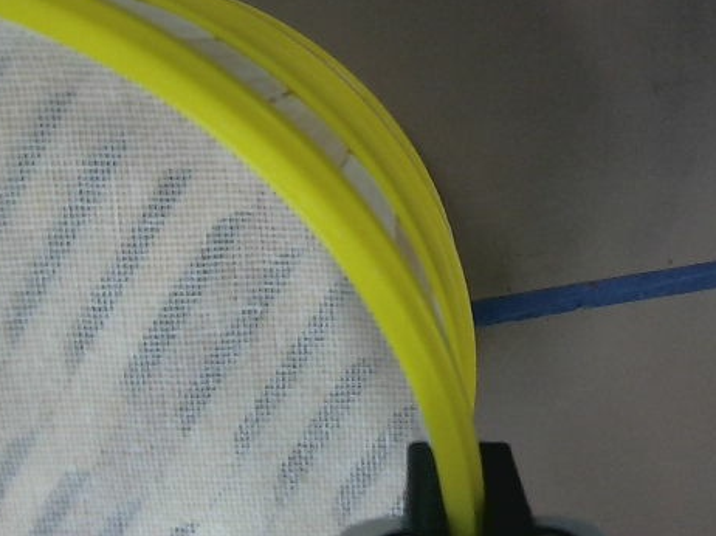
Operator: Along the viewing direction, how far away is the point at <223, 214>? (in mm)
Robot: Roughly 154 millimeters.
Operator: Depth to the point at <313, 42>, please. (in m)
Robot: About 0.231 meters from the camera.
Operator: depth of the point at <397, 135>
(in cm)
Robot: I'd estimate 23.4 centimeters.
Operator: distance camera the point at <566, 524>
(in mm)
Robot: 121 millimeters.
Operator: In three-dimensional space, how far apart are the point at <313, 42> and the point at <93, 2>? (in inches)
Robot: They're about 5.1 inches apart.
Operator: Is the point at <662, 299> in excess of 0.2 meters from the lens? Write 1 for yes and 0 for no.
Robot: 1
